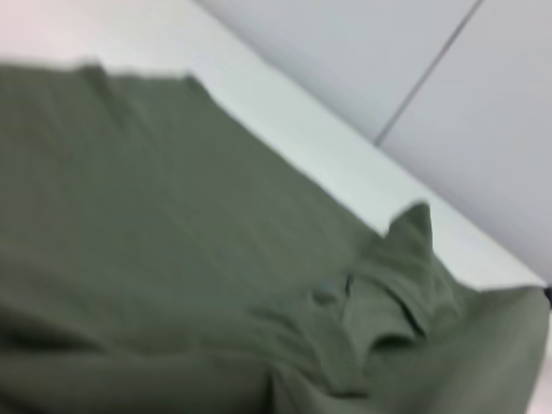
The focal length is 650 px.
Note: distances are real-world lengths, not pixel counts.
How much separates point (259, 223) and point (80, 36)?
27.8cm

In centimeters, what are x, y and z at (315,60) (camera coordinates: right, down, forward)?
(6.2, -22.9, 103.2)

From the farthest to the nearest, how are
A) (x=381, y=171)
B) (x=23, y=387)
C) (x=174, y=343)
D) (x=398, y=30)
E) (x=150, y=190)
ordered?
(x=398, y=30)
(x=381, y=171)
(x=150, y=190)
(x=174, y=343)
(x=23, y=387)

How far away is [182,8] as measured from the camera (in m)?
0.979

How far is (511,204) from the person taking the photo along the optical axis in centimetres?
94.1

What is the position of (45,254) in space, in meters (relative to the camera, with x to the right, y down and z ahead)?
(-0.115, 0.024, 0.324)

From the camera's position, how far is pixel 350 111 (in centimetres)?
101.8

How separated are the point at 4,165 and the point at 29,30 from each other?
237 mm

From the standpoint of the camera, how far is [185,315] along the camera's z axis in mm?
342

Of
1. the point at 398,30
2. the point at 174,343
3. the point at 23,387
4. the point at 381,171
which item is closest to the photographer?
the point at 23,387

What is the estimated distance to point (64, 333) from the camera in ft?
0.920

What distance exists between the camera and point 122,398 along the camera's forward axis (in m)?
0.261

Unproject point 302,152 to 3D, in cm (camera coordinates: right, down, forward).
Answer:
(3.0, -6.1, 73.2)

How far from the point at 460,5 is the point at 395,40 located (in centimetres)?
9.8

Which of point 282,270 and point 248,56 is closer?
point 282,270

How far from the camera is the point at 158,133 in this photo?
20.88 inches

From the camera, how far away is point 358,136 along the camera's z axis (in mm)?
958

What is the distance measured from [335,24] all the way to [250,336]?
74.7cm

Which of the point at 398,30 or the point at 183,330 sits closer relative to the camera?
the point at 183,330

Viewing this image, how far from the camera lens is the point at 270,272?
44.2 cm

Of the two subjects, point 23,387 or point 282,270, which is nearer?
point 23,387

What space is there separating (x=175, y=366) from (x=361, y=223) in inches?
14.85

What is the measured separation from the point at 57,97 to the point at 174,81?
0.206 meters
